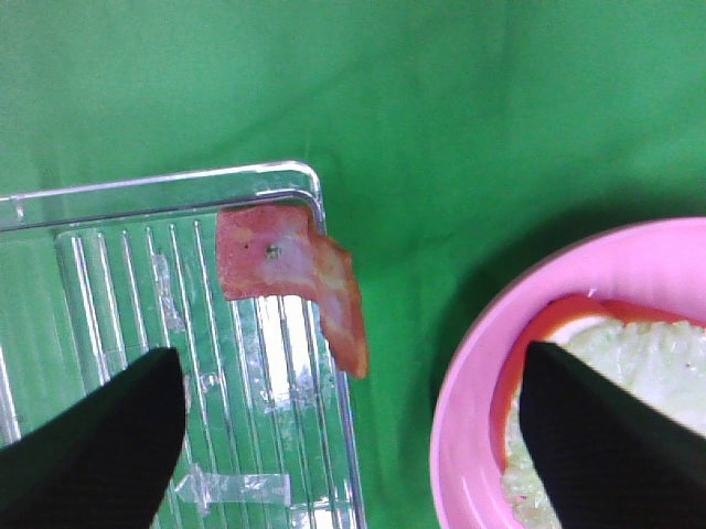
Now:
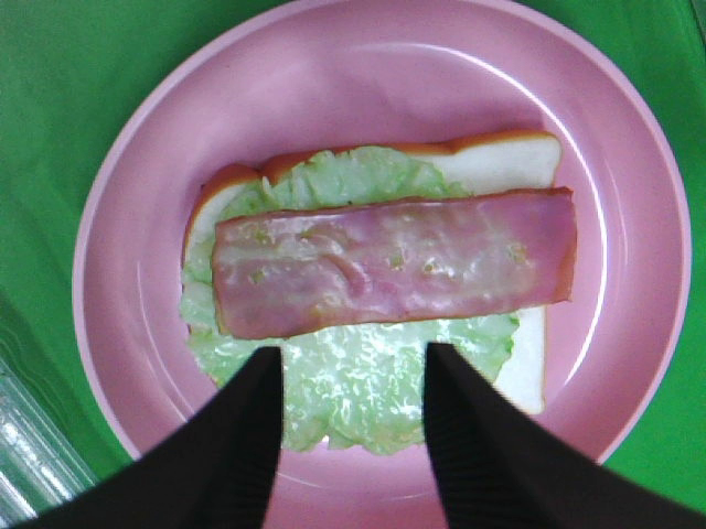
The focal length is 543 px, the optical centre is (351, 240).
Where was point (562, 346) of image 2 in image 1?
out of view
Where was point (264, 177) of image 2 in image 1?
[630, 322]
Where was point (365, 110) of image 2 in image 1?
[703, 294]
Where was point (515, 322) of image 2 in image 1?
out of view
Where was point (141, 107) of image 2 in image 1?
[580, 245]
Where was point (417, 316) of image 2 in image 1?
hidden
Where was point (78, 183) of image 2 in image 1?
[462, 265]
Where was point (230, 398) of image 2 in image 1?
on the gripper
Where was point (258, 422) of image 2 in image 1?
on the gripper
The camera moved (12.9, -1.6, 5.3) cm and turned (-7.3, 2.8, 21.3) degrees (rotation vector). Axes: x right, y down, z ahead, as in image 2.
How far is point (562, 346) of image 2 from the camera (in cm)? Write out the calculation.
Match in image 1: out of view, so can't triangulate
Depth by eye ≈ 22.2 cm
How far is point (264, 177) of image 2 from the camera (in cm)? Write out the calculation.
Match in image 1: (630, 322)
Lens distortion: small
With the camera's turn undone = (630, 322) rotated by (7.3, -2.8, -21.3) degrees = (596, 153)
Shift in x = 596 - 264 = 332 px
Pixels from centre = 596 - 351 = 245 px
Depth = (focal length · move right - pixels from centre · move ahead) / shift = (543 · 12.9 - 245 · 5.3) / 332 = (7004.7 - 1298.5) / 332 = 5706.2 / 332 = 17.2 cm
